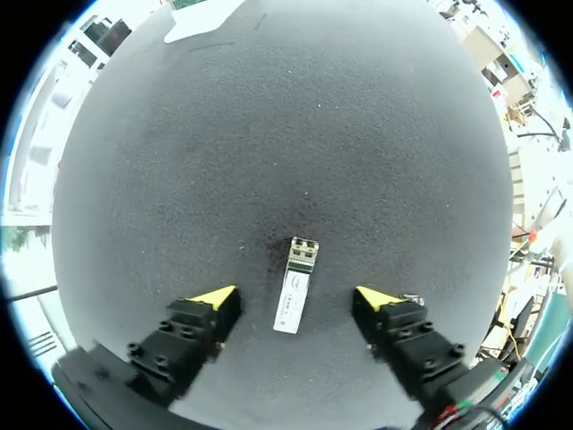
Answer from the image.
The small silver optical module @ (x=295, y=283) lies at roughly 9.9 centimeters from the camera.
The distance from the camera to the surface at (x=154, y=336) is 4.8 centimeters.
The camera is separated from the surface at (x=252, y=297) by 10.5 centimeters.
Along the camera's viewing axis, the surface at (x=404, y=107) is 10.9 centimeters out.
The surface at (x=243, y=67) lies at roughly 10.9 centimeters from the camera.
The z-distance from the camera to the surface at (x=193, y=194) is 10.6 centimeters.
